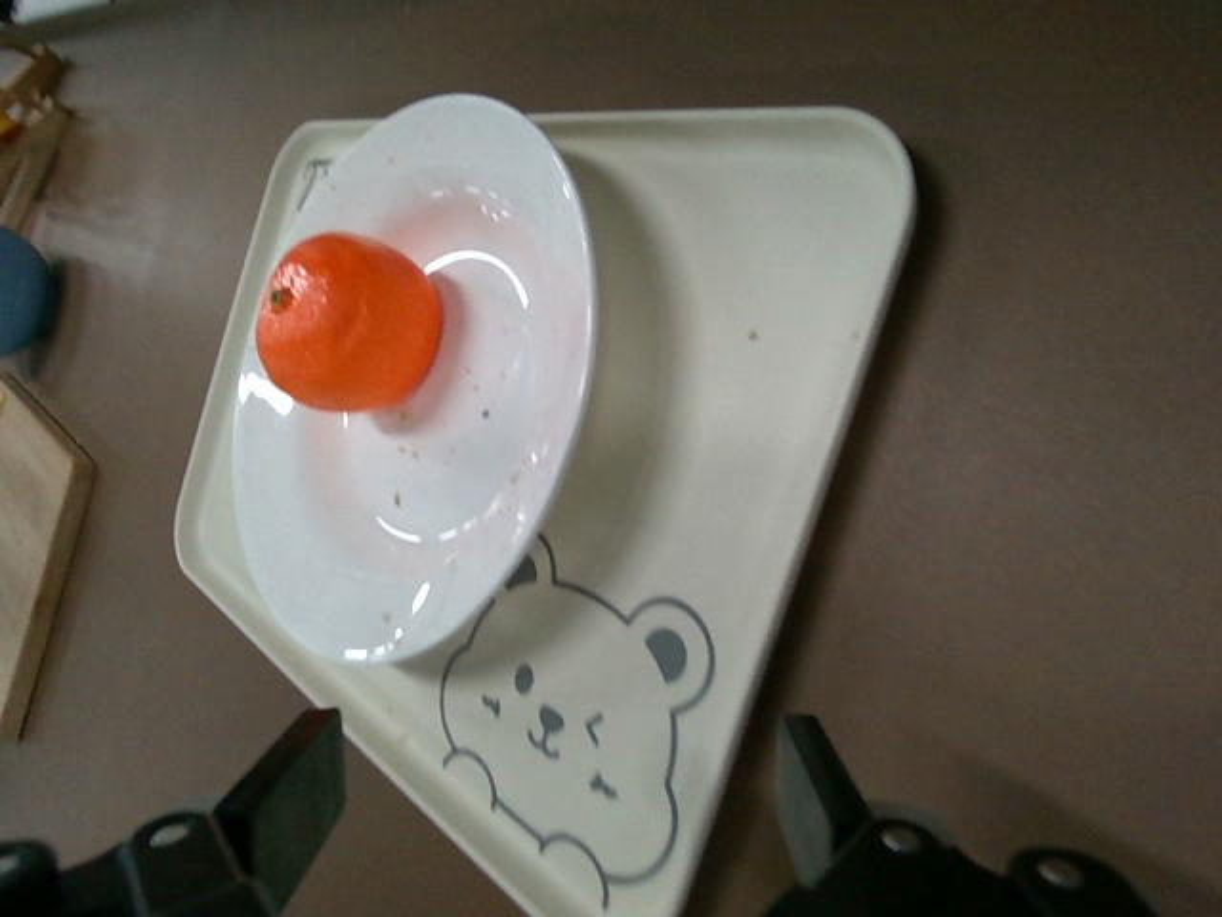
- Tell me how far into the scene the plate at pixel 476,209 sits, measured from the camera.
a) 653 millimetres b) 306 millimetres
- b)
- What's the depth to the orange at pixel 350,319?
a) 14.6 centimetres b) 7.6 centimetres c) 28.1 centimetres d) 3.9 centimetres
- c)
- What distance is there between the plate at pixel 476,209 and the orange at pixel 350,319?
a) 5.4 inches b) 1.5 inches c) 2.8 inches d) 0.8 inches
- c)
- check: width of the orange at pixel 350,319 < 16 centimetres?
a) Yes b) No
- a)
